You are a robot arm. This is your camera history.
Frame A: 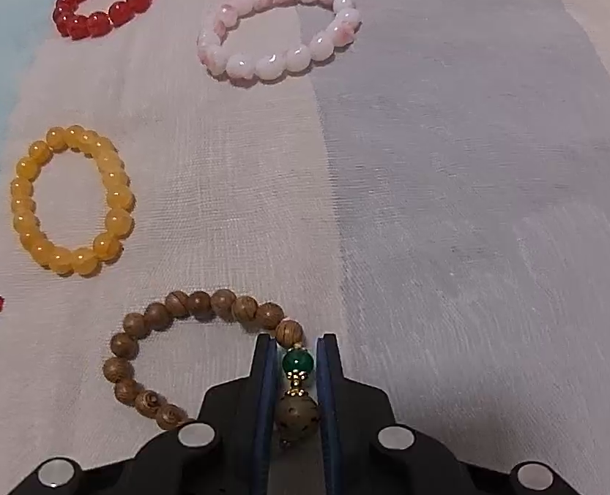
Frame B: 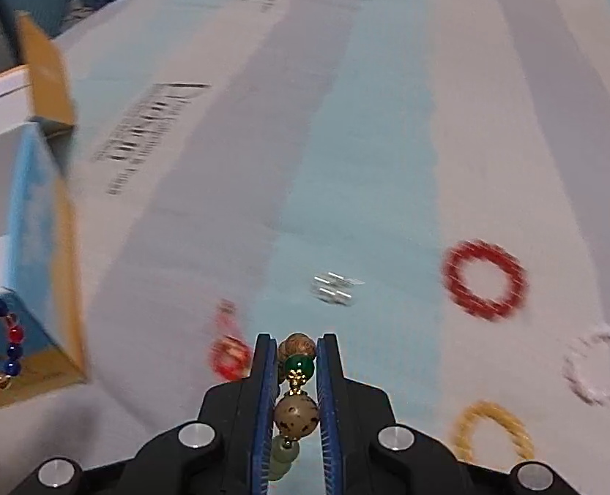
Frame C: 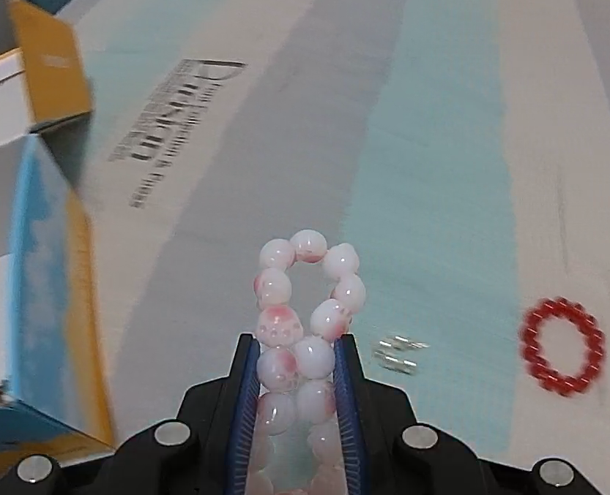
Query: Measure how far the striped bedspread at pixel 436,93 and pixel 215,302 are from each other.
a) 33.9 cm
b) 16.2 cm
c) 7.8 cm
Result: a
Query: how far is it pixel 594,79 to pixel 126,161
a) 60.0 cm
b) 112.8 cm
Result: a
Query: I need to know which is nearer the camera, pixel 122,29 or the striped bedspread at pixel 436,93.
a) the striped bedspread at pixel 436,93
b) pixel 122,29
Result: a
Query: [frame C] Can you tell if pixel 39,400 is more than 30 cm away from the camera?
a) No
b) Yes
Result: a
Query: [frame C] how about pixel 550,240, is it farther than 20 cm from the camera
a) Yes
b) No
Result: a
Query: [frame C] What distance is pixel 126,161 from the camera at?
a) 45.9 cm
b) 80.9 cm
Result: a
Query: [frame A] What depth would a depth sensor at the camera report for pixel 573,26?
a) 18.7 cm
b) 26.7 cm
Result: a
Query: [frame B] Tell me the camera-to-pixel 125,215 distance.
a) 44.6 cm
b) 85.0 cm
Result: a
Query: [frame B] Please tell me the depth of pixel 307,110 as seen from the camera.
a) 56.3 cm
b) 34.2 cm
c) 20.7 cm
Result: a
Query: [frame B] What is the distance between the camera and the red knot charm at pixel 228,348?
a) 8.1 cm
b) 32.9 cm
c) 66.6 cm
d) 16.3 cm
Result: b
